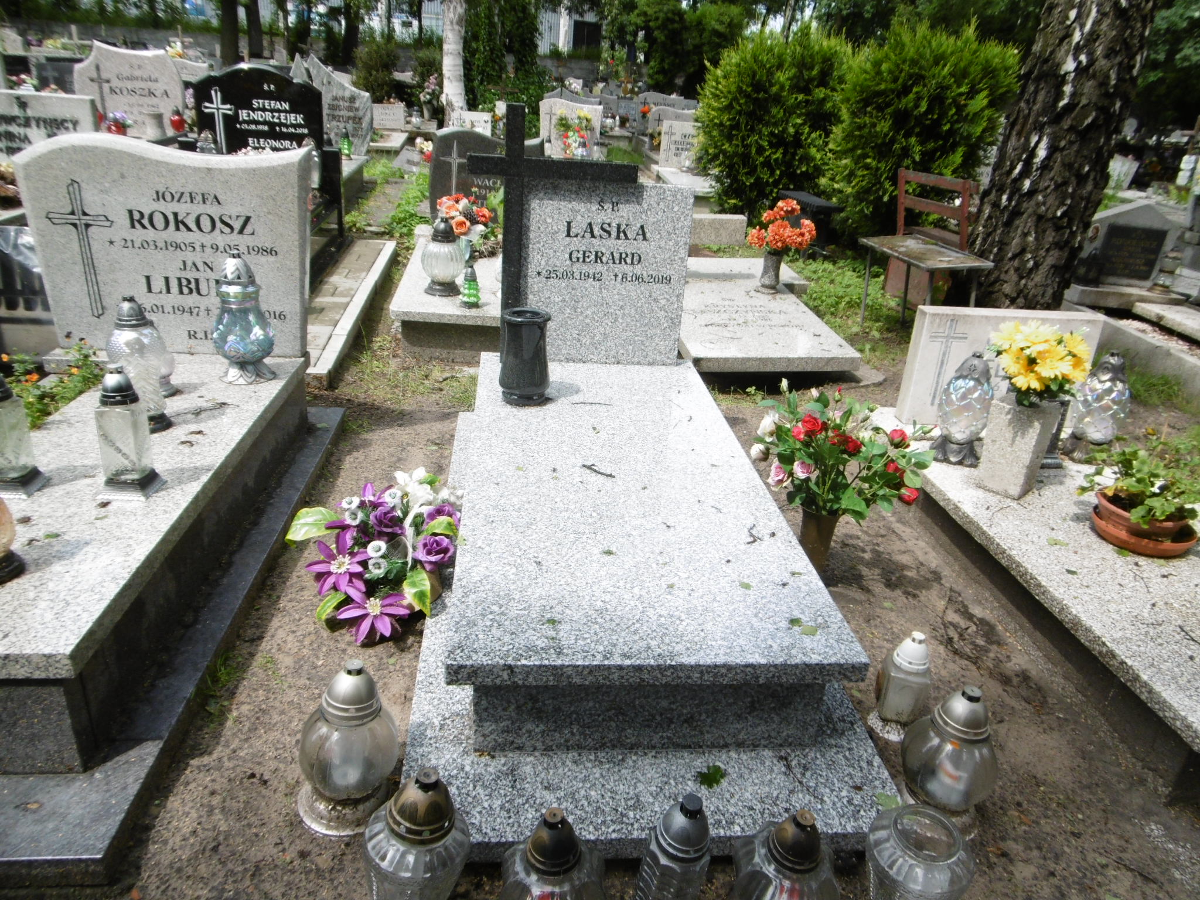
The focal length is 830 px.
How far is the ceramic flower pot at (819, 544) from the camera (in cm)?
242.0
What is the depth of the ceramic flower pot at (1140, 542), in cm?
219.6
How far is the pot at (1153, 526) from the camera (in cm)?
218.1
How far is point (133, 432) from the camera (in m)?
1.706
